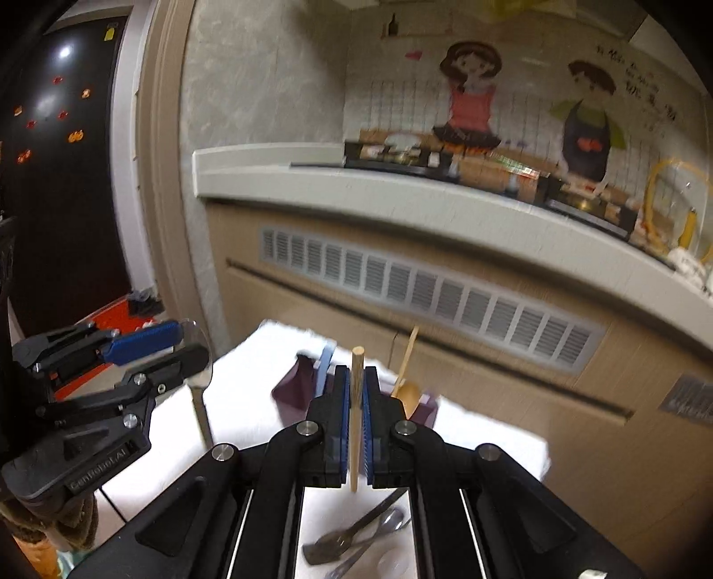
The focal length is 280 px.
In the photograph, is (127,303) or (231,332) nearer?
(231,332)

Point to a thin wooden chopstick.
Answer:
(355,432)

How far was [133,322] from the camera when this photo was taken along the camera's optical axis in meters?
1.232

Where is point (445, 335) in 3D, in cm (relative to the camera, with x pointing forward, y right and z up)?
(36.8, 12.6, -4.6)

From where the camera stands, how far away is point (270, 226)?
465mm

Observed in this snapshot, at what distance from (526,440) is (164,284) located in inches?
33.14

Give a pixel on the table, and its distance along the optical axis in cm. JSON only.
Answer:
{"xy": [250, 401], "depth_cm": 39.6}

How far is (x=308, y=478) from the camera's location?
0.216 feet

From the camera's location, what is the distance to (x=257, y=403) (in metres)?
0.395

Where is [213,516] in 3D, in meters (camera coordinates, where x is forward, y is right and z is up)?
(0.043, -0.033, -0.050)

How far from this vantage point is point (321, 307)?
0.485m

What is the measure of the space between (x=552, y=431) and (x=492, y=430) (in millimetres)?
109

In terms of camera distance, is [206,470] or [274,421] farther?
[274,421]

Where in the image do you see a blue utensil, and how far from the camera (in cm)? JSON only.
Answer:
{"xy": [324, 370], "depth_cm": 33.7}

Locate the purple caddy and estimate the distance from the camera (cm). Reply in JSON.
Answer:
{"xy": [290, 392], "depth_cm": 32.8}

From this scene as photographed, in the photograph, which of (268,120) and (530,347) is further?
(268,120)

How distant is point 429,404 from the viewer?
29.7 centimetres

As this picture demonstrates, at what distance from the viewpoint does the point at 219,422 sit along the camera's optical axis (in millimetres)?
354

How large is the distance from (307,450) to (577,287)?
32.6cm

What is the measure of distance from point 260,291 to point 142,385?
495 millimetres

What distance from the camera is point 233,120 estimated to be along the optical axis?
508 mm
